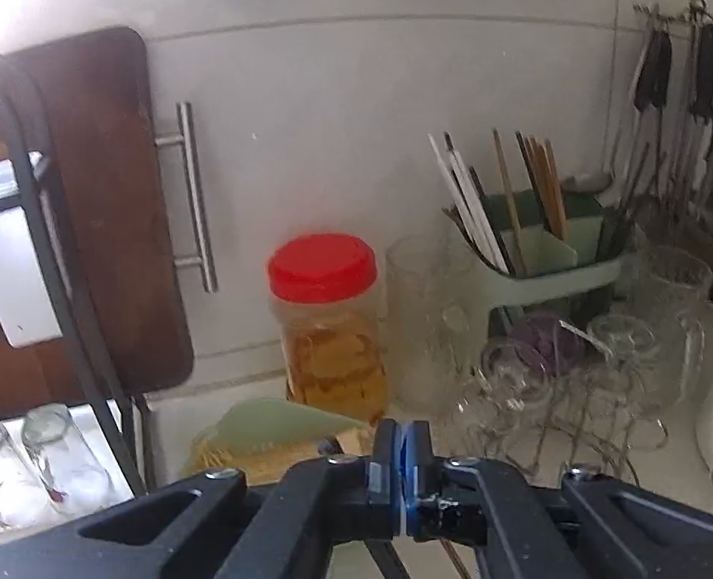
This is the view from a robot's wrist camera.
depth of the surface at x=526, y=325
I'd estimate 40.7 centimetres.
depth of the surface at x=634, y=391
I'd estimate 40.6 centimetres.
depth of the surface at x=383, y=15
I'd estimate 43.7 centimetres.
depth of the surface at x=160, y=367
I'd estimate 43.8 centimetres.
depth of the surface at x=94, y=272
I'd estimate 40.8 centimetres.
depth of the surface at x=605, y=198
I'd estimate 54.2 centimetres.
